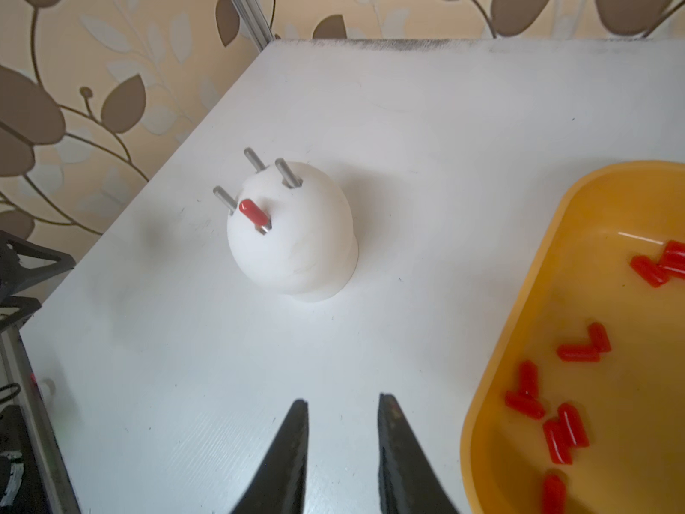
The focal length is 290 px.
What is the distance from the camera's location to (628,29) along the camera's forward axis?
0.334 metres

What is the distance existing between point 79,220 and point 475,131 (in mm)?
698

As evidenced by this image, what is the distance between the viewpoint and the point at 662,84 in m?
0.289

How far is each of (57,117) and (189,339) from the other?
443 millimetres

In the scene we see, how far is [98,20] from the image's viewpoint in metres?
0.464

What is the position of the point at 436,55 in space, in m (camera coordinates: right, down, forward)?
(0.139, -0.279, 0.425)

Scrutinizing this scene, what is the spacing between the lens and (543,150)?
0.983ft

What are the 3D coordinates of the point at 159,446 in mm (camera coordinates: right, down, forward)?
(-191, 183, 299)

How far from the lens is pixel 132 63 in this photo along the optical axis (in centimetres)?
51.8

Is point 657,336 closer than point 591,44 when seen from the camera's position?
Yes

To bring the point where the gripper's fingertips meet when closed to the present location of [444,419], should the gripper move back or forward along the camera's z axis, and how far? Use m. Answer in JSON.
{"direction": "forward", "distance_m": 0.131}

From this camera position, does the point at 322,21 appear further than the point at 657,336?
Yes

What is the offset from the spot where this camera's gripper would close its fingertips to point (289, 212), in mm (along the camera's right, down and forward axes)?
(-41, -82, 130)

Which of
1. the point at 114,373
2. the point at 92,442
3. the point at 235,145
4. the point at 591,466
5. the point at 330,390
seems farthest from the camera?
the point at 235,145

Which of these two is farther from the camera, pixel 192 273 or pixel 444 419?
pixel 192 273

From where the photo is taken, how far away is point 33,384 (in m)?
0.407

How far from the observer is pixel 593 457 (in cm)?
19.1

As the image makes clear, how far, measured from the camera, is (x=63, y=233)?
1.750ft

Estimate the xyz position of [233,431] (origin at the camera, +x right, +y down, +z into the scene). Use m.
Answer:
(-0.106, 0.157, 0.279)

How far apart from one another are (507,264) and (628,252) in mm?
84

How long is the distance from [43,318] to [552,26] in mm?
850

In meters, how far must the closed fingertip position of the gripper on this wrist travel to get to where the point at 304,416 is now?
0.013

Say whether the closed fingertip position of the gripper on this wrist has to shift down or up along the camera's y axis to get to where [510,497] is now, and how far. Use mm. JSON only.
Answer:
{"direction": "down", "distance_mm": 99}

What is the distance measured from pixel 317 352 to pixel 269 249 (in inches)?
4.53

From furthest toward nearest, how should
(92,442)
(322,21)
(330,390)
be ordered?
(322,21) > (92,442) > (330,390)

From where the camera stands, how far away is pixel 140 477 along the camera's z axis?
0.291 m

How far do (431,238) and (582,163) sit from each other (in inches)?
6.15
